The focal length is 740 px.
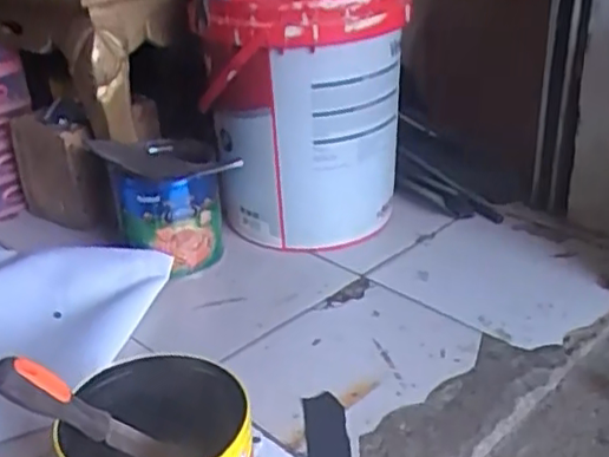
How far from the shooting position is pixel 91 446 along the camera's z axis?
60.4cm

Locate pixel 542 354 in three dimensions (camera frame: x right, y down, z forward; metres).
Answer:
(0.278, 0.148, 0.871)

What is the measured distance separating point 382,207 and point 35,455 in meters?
0.583

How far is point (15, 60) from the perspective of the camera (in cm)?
117.6

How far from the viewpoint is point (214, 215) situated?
1064 millimetres

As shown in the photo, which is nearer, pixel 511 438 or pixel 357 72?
pixel 511 438

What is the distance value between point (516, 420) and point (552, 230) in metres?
0.380

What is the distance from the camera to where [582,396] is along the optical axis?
83.3 centimetres

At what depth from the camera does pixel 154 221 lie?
3.251 ft

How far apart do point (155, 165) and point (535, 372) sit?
1.826ft

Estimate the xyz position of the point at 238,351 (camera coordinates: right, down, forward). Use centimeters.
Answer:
(-7.9, 14.8, 89.7)

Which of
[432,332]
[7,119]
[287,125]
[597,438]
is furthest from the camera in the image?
[7,119]

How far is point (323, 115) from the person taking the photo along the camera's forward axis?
98.1cm

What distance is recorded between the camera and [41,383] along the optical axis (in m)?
0.550

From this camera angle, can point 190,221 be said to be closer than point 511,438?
No

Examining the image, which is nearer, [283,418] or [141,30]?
[283,418]

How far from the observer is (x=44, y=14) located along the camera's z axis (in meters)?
1.050

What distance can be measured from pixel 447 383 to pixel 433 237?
307 millimetres

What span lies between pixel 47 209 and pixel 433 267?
0.626 metres

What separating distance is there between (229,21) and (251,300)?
35.6cm

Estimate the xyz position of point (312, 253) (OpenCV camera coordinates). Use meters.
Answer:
(0.011, 0.036, 1.072)

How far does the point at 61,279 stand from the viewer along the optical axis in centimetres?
97.3

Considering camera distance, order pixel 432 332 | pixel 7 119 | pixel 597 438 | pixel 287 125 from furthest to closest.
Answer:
1. pixel 7 119
2. pixel 287 125
3. pixel 432 332
4. pixel 597 438
